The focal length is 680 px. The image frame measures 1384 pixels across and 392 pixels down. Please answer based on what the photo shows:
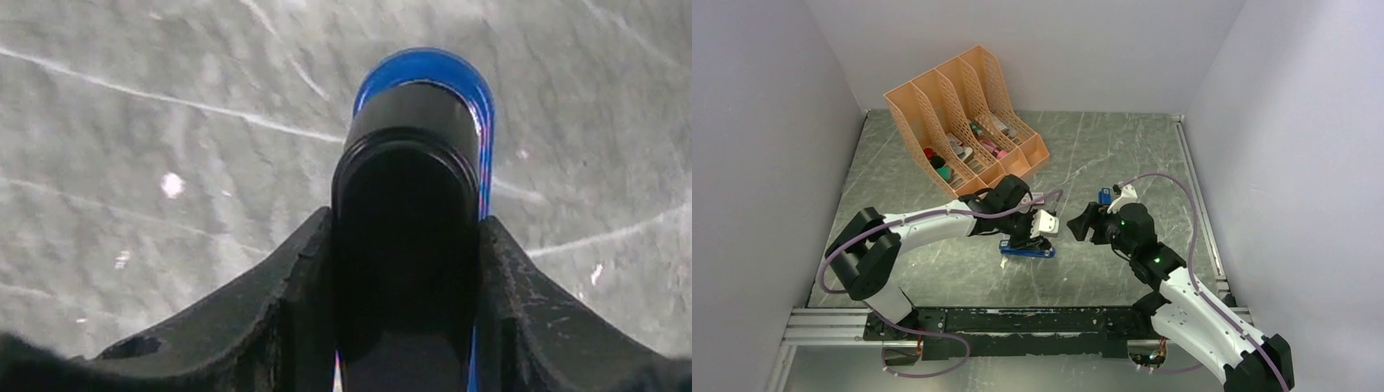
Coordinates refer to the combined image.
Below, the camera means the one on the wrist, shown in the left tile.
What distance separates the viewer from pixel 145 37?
0.750 feet

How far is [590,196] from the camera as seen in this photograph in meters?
0.210

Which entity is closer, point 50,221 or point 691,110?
point 691,110

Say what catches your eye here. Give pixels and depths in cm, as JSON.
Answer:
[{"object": "black top cap", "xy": [408, 192], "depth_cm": 13.0}]

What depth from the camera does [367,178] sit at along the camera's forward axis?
0.131m

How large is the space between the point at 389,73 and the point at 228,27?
0.077 meters

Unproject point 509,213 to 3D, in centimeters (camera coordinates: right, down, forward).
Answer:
(5.3, 0.6, 21.4)

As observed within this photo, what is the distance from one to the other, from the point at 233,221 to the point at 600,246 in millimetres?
120

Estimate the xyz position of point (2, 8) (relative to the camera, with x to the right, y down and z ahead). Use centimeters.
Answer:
(-11.2, -6.2, 23.5)

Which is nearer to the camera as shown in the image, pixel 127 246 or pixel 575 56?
pixel 575 56

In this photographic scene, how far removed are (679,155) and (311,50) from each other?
12.4 cm

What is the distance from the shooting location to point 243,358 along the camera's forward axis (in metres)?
0.077

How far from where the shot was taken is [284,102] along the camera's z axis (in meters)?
0.223

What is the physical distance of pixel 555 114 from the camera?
210 mm

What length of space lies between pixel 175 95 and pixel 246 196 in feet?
0.131

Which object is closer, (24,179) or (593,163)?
(593,163)

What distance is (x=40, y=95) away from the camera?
0.773ft

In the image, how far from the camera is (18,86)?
23.6cm
